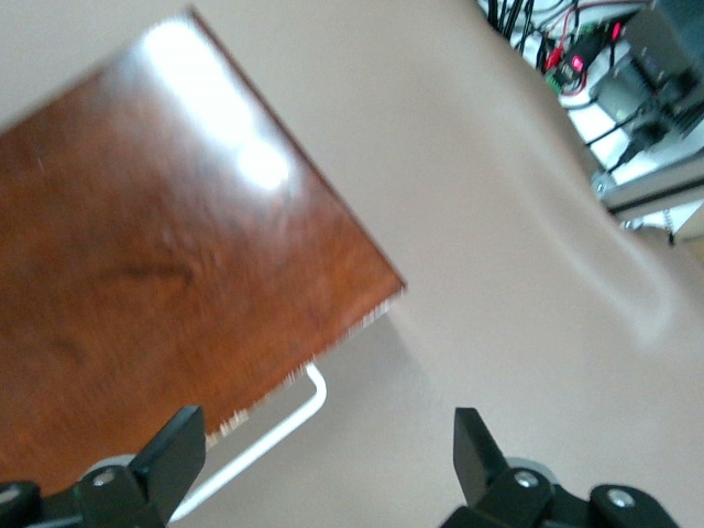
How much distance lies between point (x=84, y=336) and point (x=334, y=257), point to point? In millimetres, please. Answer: ~174 mm
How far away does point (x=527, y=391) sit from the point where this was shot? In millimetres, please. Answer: ~515 mm
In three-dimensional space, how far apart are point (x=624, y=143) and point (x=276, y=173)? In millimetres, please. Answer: ~481 mm
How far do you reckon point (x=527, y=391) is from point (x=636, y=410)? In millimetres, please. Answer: ~141 mm
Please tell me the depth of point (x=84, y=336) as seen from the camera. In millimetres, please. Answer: ~279 mm
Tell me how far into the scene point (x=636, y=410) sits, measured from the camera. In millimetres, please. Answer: ~521 mm
